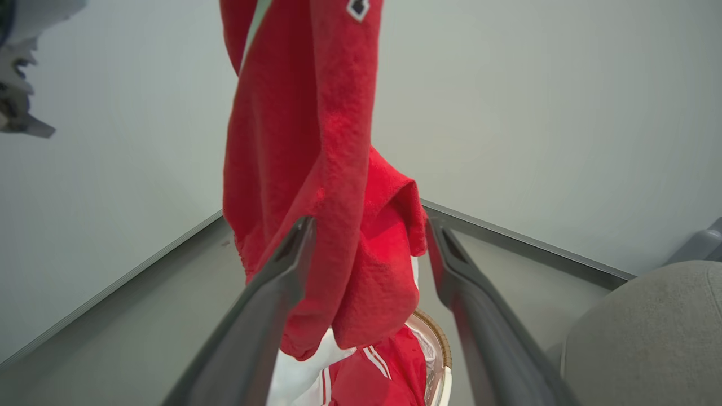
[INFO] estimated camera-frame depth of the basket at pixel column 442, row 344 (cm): 37.2
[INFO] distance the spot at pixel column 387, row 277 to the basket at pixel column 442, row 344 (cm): 30.6
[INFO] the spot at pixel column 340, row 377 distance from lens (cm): 36.7
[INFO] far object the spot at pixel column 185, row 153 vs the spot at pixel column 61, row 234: spot at pixel column 185, row 153
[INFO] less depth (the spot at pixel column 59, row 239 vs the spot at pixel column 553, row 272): spot at pixel column 59, row 239
